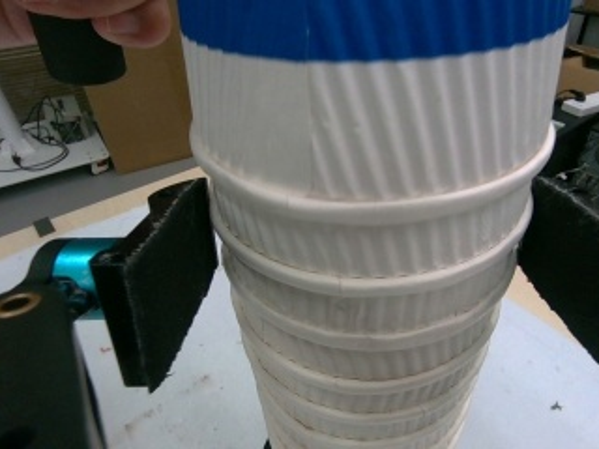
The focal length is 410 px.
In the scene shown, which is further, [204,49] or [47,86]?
[47,86]

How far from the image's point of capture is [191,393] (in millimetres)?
367

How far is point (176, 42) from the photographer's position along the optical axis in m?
1.75

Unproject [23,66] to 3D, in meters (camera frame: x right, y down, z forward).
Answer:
(-1.402, -0.809, 2.195)

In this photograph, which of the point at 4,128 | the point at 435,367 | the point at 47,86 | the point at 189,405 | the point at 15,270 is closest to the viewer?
the point at 435,367

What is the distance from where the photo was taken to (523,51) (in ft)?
0.18

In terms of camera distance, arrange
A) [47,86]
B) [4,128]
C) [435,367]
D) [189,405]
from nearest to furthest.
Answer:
[435,367]
[189,405]
[4,128]
[47,86]

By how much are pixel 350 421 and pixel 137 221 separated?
539 mm

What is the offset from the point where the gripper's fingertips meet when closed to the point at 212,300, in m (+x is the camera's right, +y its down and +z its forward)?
(-0.112, 0.077, 0.343)

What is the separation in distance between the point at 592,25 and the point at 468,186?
3.28 m

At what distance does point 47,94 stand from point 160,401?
244.4cm

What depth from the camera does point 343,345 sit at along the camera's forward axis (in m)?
0.08

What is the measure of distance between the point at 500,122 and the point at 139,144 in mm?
2066

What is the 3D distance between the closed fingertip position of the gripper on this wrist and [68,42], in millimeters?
118

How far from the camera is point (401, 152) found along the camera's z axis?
57 mm

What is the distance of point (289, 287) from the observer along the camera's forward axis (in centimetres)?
7.7

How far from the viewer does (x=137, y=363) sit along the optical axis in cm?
7.7

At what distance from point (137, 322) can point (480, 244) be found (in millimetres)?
62

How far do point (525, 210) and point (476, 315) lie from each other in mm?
24

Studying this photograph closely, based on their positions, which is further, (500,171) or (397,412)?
(397,412)

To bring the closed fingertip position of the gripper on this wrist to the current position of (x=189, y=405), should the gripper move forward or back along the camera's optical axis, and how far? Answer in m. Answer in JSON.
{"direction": "forward", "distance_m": 0.248}

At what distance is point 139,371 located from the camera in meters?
0.08

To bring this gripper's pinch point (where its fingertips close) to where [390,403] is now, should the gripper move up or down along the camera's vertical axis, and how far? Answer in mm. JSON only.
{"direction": "down", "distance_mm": 35}

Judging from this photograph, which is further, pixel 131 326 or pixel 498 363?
pixel 498 363

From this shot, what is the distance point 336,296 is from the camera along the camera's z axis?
0.240 ft

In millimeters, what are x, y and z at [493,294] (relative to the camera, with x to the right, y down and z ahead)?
(41, 15, 83)

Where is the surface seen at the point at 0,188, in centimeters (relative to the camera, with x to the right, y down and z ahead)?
(-122.0, -15.0, 177.5)
